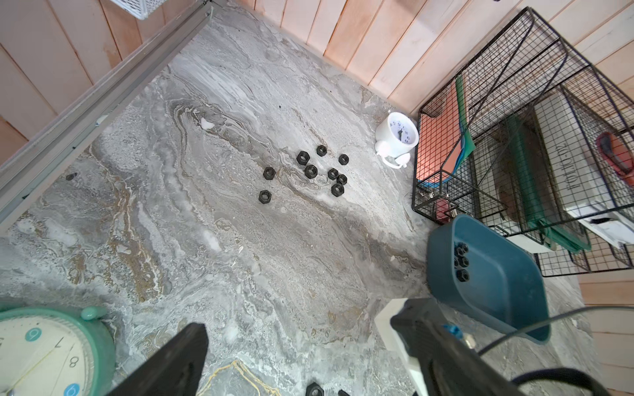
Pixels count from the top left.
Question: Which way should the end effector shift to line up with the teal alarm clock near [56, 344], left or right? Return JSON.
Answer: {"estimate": "left"}

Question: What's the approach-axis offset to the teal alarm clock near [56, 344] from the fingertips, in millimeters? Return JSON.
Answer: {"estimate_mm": 58}

